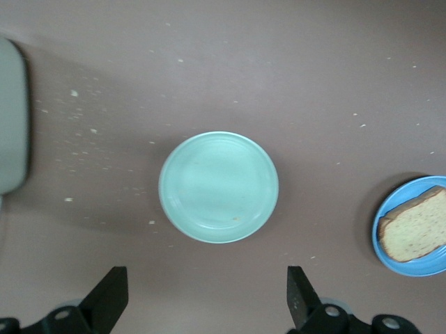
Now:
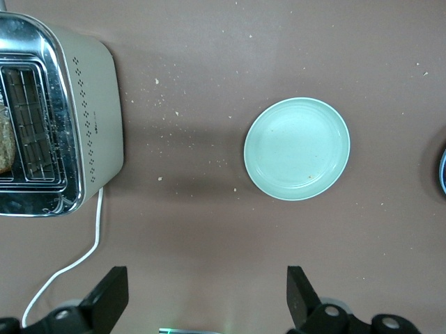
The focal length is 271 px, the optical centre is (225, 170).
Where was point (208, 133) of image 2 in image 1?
[127, 157]
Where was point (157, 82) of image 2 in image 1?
[74, 94]
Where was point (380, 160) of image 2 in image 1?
[313, 210]
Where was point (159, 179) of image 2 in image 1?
[68, 199]
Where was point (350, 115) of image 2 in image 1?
[282, 158]
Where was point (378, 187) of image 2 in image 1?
[309, 239]
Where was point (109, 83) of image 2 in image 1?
[10, 86]
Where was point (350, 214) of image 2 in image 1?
[278, 265]
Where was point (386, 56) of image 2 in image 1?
[323, 101]
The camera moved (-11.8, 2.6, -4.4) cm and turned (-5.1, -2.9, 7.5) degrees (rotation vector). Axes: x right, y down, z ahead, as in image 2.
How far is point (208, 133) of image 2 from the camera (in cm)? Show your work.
Match in image 1: (127, 157)
Lens distortion: small
Corrected for the turn = (127, 157) rotated by (5.1, 2.9, -7.5) degrees = (139, 145)
Parallax in x = 139 − 208 = -69 px
Pixels from centre = 139 − 225 = -86 px
Depth = (focal length × move right − pixels from centre × move ahead) / parallax = (271 × (-11.8) − (-86) × (-4.4)) / (-69) = (-3197.8 − 378.4) / (-69) = -3576.2 / (-69) = 51.8 cm
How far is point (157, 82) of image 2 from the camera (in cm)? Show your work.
Match in image 1: (74, 94)
Lens distortion: small
Corrected for the turn = (74, 94) rotated by (5.1, 2.9, -7.5) degrees = (78, 90)
Parallax in x = 78 − 157 = -79 px
Pixels from centre = 78 − 225 = -147 px
Depth = (focal length × move right − pixels from centre × move ahead) / parallax = (271 × (-11.8) − (-147) × (-4.4)) / (-79) = (-3197.8 − 646.8) / (-79) = -3844.6 / (-79) = 48.7 cm
